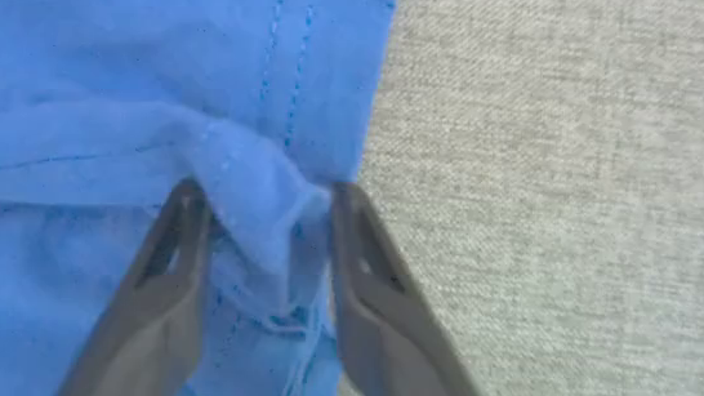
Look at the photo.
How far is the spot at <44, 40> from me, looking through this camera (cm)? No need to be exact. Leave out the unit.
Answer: 10
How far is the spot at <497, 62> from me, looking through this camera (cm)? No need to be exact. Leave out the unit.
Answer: 12
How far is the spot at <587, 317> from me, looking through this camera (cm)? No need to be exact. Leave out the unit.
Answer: 12
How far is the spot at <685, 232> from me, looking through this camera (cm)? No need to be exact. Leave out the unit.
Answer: 12
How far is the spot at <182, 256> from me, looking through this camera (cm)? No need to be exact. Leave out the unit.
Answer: 8
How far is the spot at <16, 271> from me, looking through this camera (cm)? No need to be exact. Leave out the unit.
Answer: 10
